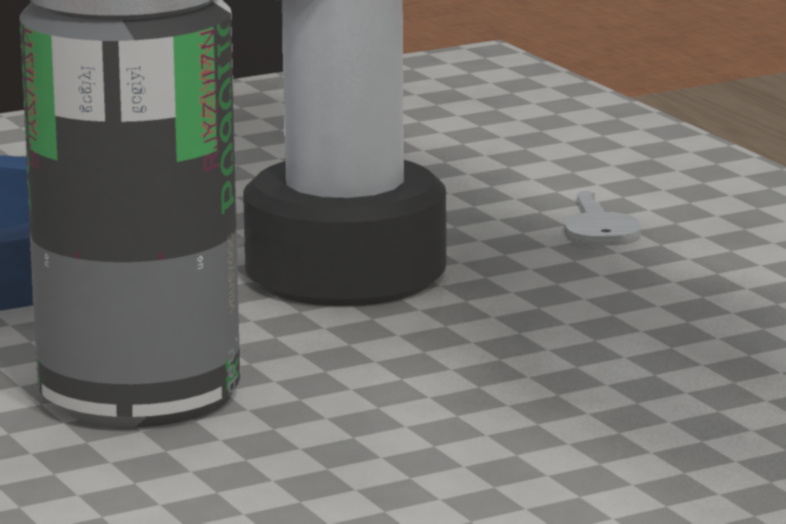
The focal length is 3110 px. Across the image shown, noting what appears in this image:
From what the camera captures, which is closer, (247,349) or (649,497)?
(649,497)

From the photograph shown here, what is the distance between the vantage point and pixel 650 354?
39.44 inches

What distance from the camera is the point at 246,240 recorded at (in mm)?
1064

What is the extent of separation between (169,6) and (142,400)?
0.396 feet

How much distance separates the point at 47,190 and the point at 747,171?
13.96 inches

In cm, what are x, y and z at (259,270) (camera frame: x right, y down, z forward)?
(-4.5, 0.3, 105.6)

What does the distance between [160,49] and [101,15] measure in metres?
0.019

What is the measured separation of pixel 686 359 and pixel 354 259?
0.119m

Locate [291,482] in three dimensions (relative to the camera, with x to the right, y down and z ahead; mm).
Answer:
(-29, 64, 904)

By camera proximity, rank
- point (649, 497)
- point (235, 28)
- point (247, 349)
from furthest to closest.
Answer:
1. point (235, 28)
2. point (247, 349)
3. point (649, 497)

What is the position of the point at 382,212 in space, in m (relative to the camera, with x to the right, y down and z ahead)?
(-0.003, -0.016, 1.037)

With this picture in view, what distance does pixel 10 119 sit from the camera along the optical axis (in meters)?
1.263

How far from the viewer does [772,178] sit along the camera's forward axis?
3.867ft

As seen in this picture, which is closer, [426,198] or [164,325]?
[164,325]

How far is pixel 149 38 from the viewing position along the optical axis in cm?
90.1

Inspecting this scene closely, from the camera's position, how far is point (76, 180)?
917mm

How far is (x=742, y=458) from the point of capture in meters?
0.919

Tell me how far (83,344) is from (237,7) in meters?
0.604

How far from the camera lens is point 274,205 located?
104.4 cm

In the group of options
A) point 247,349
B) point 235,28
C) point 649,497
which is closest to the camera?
point 649,497

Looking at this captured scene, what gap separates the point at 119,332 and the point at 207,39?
0.092 meters

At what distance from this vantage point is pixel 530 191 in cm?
116.6
